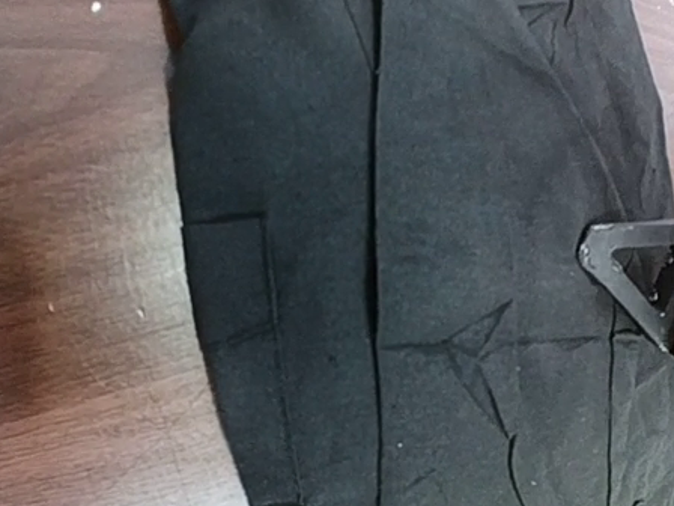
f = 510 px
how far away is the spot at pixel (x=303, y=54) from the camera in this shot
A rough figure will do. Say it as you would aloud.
Six inches.
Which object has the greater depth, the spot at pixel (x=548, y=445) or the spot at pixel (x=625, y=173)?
The spot at pixel (x=625, y=173).
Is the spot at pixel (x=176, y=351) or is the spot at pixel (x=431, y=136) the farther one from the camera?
The spot at pixel (x=431, y=136).
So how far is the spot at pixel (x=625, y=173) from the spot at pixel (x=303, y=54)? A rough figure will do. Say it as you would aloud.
Seven inches.
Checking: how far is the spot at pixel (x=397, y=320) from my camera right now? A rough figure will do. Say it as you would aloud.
Six inches.
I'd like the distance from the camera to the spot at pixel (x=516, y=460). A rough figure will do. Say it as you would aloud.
Seven inches.
